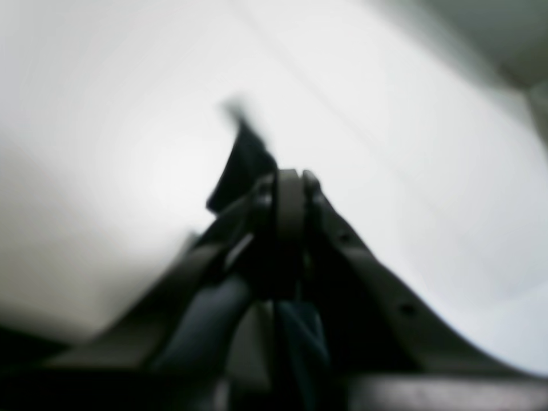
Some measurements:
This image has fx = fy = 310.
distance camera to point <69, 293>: 0.158 metres.
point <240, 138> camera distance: 0.239 metres.
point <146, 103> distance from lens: 0.214 metres.
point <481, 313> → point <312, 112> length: 0.255 metres.
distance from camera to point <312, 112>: 0.287 metres.
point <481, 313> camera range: 0.296 metres.
